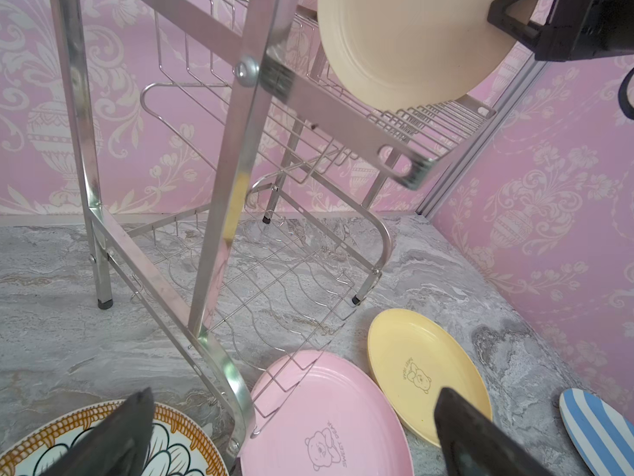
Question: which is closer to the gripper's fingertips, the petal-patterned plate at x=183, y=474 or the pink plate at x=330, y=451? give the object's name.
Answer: The petal-patterned plate

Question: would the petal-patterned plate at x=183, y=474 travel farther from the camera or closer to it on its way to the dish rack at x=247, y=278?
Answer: Farther

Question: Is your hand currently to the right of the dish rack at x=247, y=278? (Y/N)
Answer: Y

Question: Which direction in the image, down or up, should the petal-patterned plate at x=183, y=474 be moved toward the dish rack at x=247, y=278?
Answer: Up

